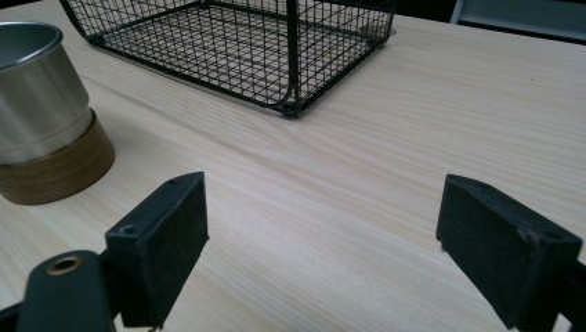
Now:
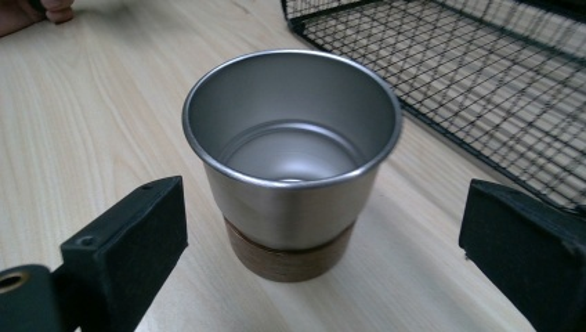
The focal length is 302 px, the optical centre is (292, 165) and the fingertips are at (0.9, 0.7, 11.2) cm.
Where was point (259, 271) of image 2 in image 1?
[20, 199]
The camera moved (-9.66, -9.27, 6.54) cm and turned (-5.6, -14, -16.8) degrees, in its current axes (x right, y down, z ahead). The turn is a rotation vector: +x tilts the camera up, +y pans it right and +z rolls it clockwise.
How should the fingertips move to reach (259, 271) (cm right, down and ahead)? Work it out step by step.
Same point in image 1: (20, 199)
Lens distortion: small
Without the rotation = (20, 199) rotated by (5.6, 14, 16.8) degrees = (135, 109)
Parallax in y = 109 - 271 = -162 px
Pixels from centre = 109 - 165 = -56 px
Depth = (focal length * move down - pixels from centre * move ahead) / parallax = (302 * (-9.27) - (-56) * 6.54) / (-162) = (-2799.54 - (-366.24)) / (-162) = -2433.3 / (-162) = 15.0 cm
Right of the camera = (x - centre x) * depth / focal length = (259 - 292) * 15.0 / 302 = -1.6 cm
Down from the camera = (y - centre y) * depth / focal length = (271 - 165) * 15.0 / 302 = 5.3 cm
From the fingertips = (right, down, depth) - fingertips = (-1.6, 5.3, 15.0) - (0.9, 0.7, 11.2) = (-2.5, 4.6, 3.8) cm
Between the fingers? no
